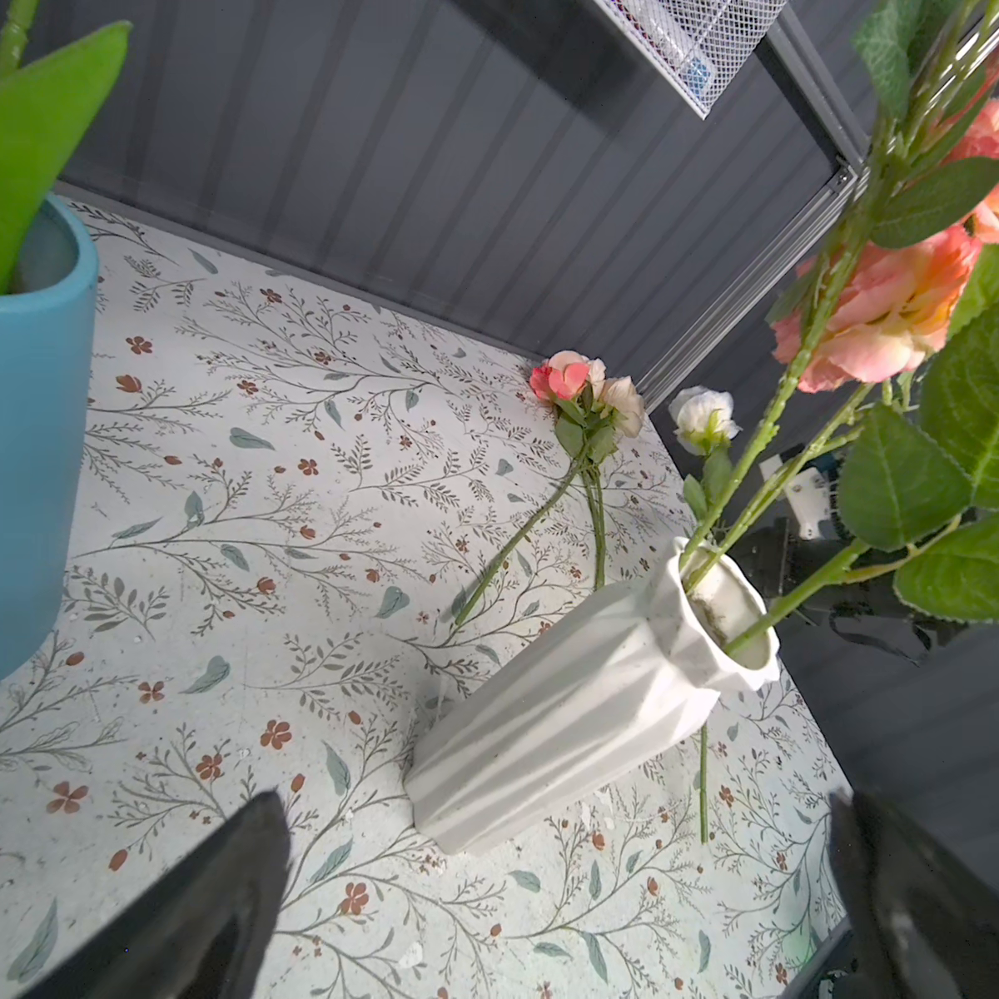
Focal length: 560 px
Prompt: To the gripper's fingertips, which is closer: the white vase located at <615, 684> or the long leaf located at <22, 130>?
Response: The white vase.

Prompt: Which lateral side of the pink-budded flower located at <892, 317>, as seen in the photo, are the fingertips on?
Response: Left.

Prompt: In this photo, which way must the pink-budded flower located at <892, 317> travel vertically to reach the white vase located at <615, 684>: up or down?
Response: Down.

